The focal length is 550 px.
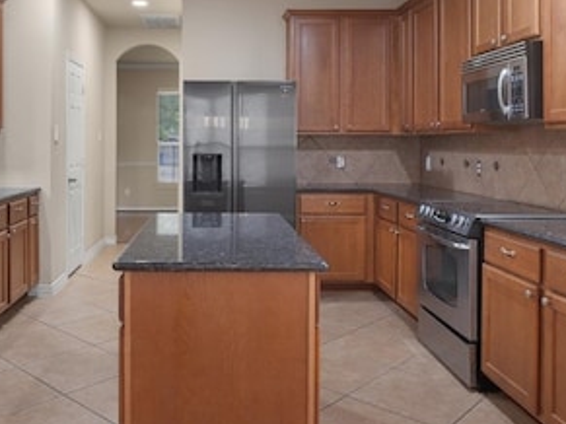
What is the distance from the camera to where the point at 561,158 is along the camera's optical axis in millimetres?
3391

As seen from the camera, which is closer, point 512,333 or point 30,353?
point 512,333

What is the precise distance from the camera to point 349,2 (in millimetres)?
5201

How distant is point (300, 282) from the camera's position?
1848 millimetres

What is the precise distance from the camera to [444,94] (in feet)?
13.5

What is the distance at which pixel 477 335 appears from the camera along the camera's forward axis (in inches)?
124

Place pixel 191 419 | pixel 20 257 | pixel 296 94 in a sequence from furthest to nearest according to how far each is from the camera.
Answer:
pixel 296 94
pixel 20 257
pixel 191 419

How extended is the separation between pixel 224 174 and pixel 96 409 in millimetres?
2271

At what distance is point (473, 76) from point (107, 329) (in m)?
2.93

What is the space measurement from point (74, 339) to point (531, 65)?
125 inches

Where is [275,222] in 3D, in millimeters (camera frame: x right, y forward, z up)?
(-52, 2771, -42)

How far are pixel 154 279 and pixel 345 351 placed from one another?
2113 millimetres

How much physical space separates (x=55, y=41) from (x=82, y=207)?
1.81 m

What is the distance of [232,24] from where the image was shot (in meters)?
5.07

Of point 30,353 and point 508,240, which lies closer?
point 508,240

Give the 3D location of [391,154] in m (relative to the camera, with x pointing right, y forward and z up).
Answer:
(0.99, 5.33, 0.56)

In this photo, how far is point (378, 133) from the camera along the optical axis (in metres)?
4.97

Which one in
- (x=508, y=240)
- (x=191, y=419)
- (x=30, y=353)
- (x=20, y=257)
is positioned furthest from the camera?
(x=20, y=257)

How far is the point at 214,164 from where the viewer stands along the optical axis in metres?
4.55

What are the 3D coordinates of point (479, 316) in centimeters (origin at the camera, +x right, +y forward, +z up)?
(100, 313, -52)

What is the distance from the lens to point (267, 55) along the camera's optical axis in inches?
201

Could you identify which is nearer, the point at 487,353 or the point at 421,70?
the point at 487,353

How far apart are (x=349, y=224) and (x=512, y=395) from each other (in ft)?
6.84
